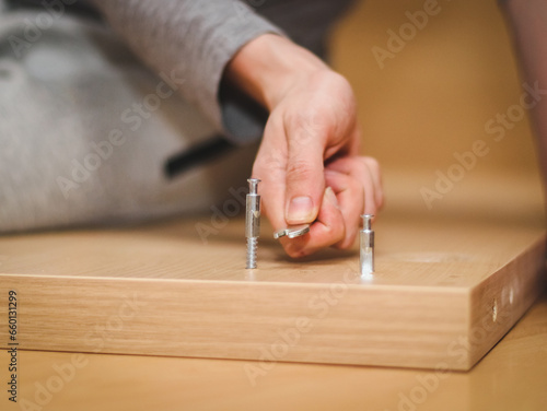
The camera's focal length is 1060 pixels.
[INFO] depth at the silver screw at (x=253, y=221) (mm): 525
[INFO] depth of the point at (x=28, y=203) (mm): 674
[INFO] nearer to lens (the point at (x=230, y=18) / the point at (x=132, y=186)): point at (x=230, y=18)
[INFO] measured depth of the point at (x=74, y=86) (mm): 720
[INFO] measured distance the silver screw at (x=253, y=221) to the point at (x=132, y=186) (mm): 234
